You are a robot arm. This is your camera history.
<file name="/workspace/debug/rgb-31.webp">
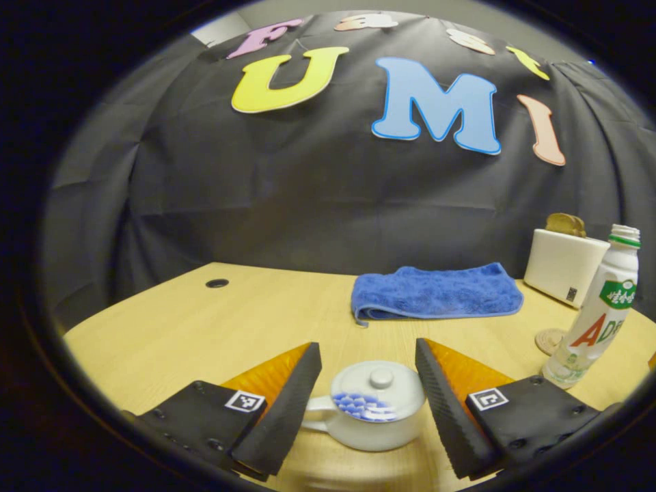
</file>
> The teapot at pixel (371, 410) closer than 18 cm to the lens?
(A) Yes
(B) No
(A)
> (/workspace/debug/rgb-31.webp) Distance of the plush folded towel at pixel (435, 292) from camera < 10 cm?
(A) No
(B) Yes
(A)
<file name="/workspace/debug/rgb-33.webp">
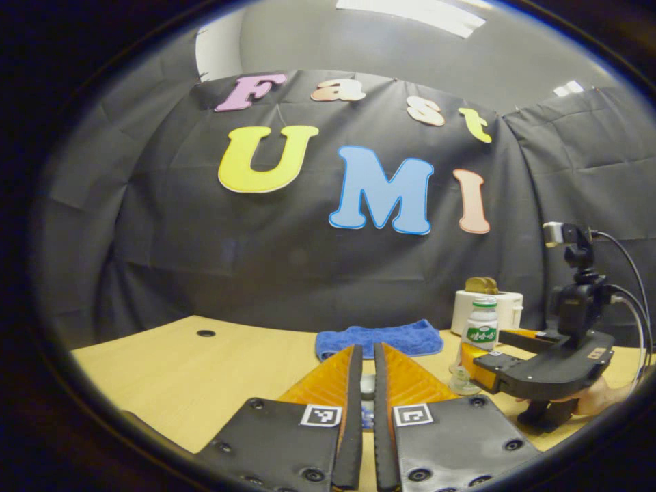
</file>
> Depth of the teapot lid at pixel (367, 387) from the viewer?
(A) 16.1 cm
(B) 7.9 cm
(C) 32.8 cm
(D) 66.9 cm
(B)
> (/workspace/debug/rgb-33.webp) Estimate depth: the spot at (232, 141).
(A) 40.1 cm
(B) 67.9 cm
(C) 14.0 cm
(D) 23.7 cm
(B)
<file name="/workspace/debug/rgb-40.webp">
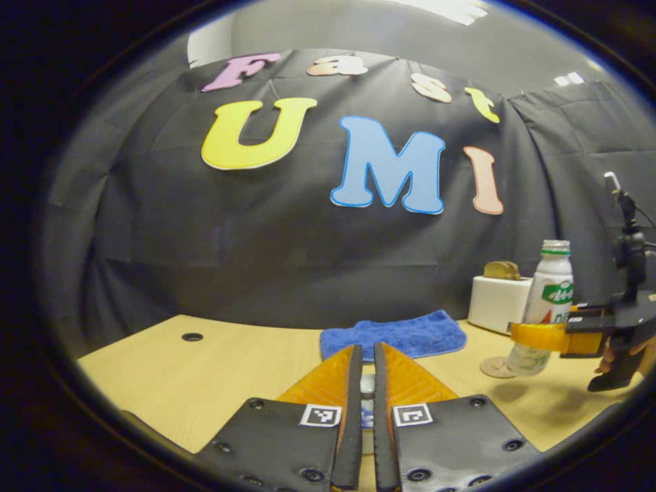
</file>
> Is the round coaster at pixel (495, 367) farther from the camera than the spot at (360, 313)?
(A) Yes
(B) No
(B)
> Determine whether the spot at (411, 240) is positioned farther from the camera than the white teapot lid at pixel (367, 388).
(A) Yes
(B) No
(A)
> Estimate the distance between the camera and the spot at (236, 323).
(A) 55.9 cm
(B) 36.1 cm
(A)
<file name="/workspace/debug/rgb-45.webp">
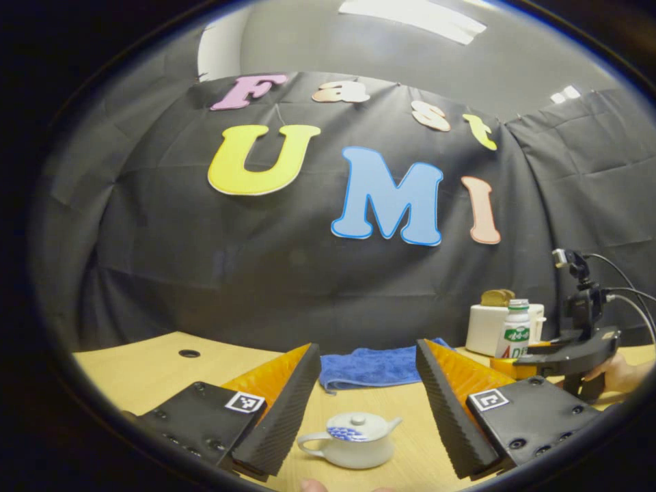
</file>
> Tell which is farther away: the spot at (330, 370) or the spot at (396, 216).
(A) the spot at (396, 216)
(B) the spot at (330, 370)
(A)
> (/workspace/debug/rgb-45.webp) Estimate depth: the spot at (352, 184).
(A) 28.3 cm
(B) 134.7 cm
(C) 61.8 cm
(C)
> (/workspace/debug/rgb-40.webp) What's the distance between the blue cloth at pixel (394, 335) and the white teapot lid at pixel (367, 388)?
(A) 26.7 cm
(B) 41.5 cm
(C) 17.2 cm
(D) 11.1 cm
(B)
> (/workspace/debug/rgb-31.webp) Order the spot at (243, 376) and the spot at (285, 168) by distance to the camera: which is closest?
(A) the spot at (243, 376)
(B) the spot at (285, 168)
(A)
